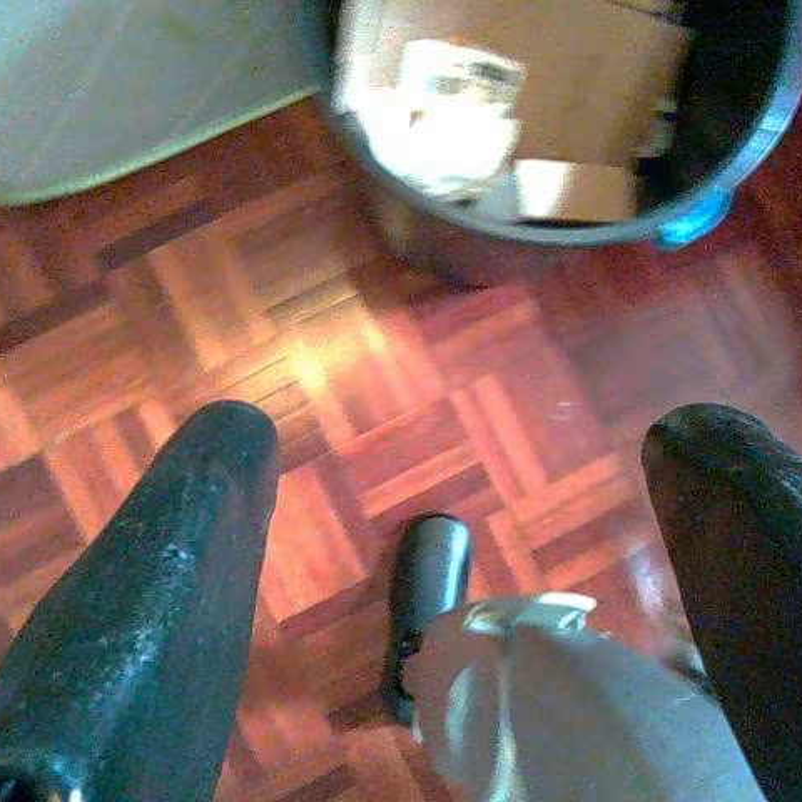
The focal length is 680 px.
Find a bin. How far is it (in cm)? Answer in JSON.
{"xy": [560, 102], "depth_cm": 50.6}
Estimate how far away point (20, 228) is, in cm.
63.3
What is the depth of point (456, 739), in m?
0.292
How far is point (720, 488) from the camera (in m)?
0.082
